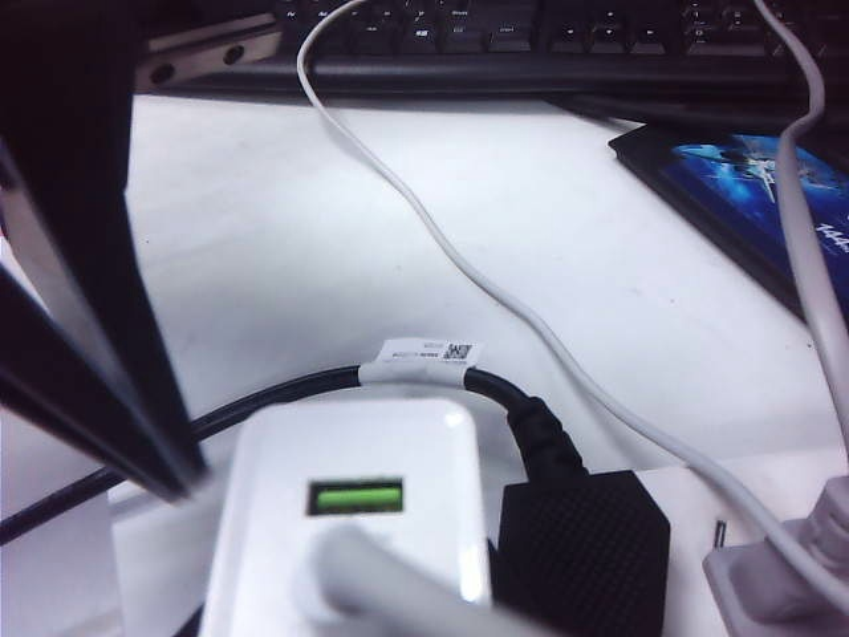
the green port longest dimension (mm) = 12
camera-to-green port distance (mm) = 78
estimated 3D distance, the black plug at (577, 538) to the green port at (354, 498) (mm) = 65
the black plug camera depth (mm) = 124
